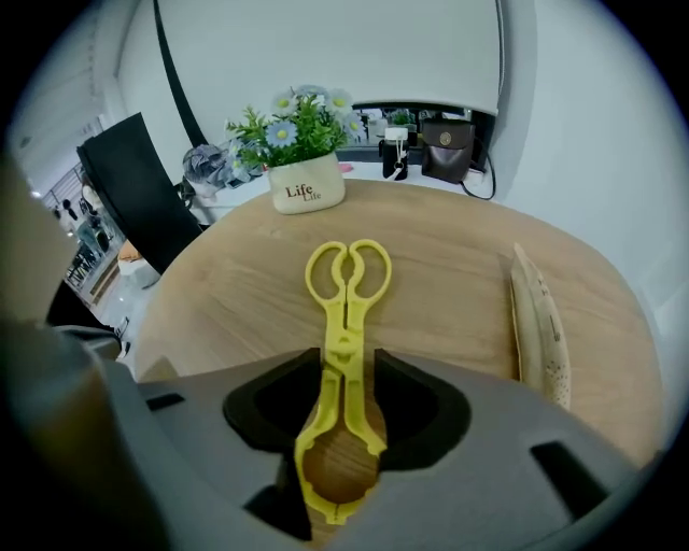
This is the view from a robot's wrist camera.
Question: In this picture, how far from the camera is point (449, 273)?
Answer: approximately 14.3 centimetres

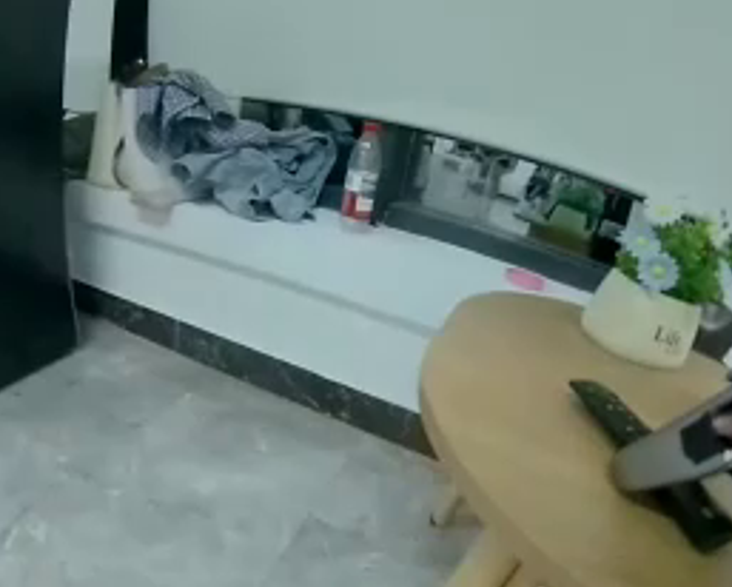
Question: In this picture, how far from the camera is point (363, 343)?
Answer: approximately 86.2 centimetres

